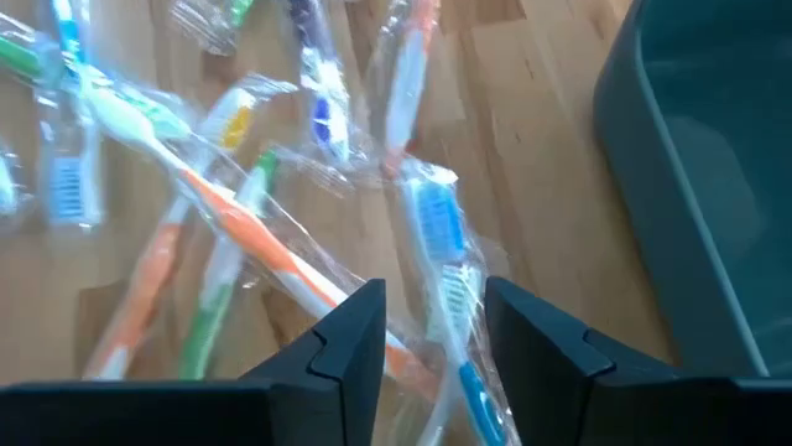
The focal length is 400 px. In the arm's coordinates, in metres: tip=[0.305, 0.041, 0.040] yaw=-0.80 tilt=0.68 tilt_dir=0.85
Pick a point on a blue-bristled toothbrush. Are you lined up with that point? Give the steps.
Blue-bristled toothbrush: at (319, 66)
Spot straight below the gripper: (440, 305)
Error right in the picture ≈ -0.052 m
Error up in the picture ≈ 0.109 m
Picture right, in the arm's axes = (cos(yaw), sin(yaw)) = (cos(-0.80), sin(-0.80)) = (0.697, -0.717)
Picture up, in the arm's axes = (-sin(yaw), cos(yaw)) = (0.717, 0.697)
Move = error right * picture right + error up * picture up = -0.052 * (0.697, -0.717) + 0.109 * (0.717, 0.697) = (0.042, 0.113) m
Goal = tip + move = (0.305, 0.041) + (0.042, 0.113) = (0.347, 0.154) m
Distance to move = sqrt(0.042^2 + 0.113^2) = 0.121 m
Lined up (within 0.02 m)? 0.121 >= 0.02, so no
